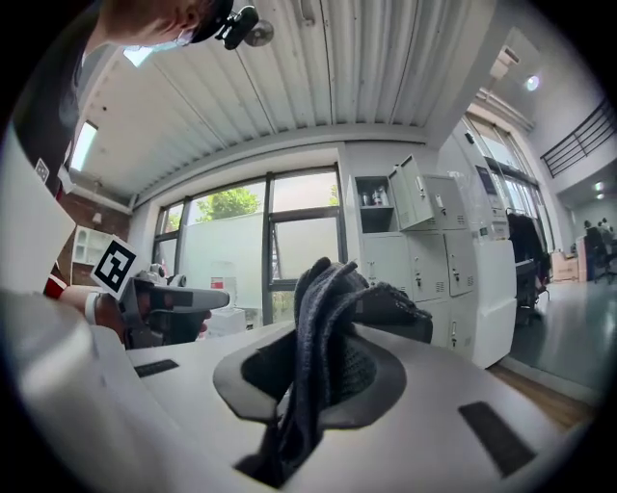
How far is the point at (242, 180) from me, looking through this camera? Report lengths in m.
~2.05m.
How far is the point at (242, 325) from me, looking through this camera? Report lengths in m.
~1.27m.
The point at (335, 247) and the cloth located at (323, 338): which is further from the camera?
The point at (335, 247).
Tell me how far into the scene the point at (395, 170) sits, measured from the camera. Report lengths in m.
~0.88m.
